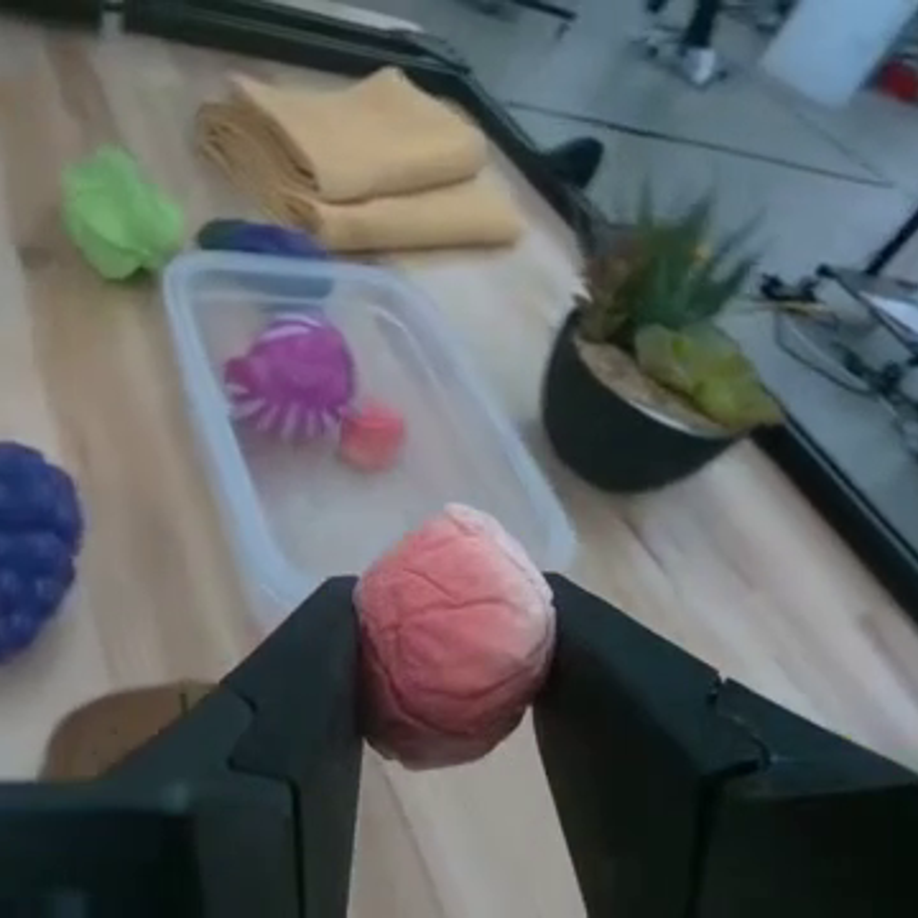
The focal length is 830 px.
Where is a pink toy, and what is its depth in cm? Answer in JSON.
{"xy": [455, 603], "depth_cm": 9.0}
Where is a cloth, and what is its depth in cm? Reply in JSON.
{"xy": [358, 161], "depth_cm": 49.3}
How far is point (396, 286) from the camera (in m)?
0.38
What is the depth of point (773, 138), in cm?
448.4
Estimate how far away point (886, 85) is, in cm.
520.9
